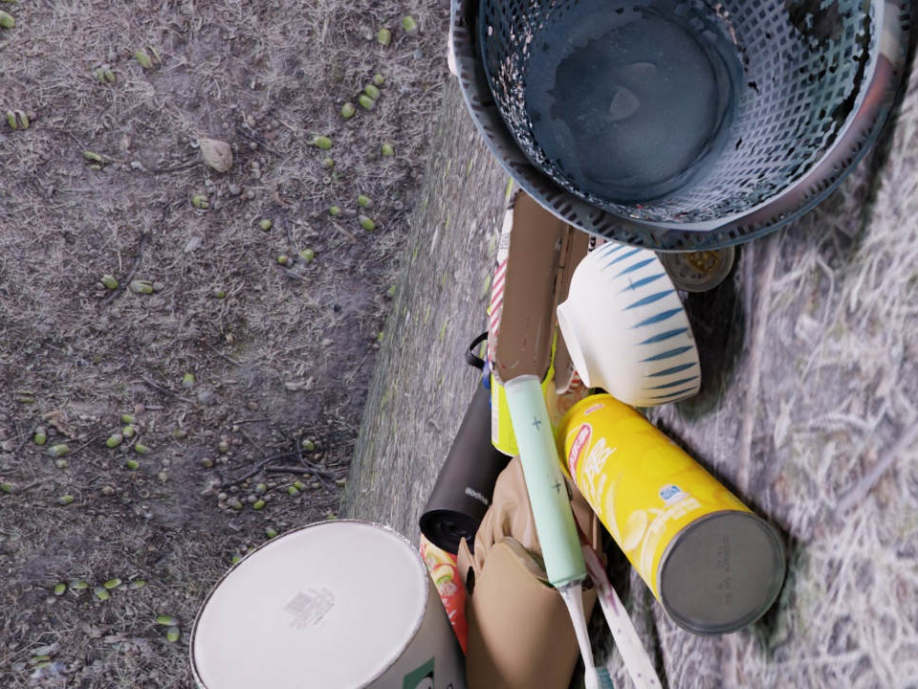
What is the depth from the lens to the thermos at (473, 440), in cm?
85.0
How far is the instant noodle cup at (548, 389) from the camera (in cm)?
76.9
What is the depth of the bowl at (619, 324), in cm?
58.1
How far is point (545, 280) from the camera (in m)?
0.626
